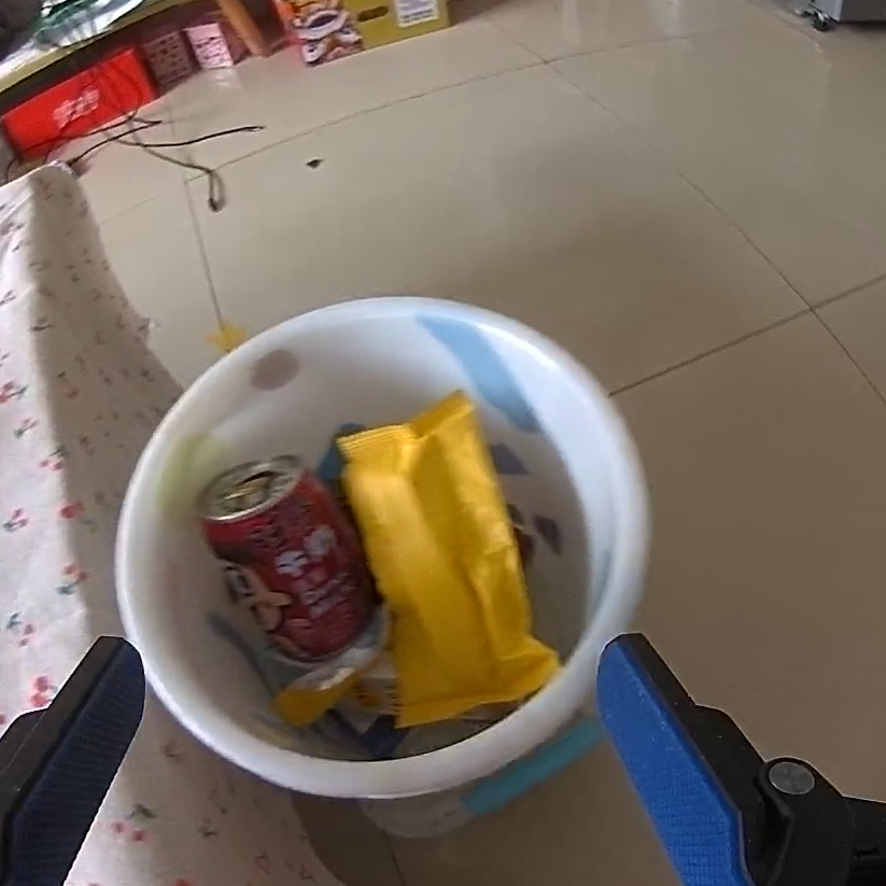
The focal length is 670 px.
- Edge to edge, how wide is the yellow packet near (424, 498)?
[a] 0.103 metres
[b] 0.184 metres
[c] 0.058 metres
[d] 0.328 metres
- c
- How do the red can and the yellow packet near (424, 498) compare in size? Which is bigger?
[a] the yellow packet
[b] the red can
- a
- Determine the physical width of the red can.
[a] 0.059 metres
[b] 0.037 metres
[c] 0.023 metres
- a
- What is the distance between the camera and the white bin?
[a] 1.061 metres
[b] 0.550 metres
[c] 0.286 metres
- c
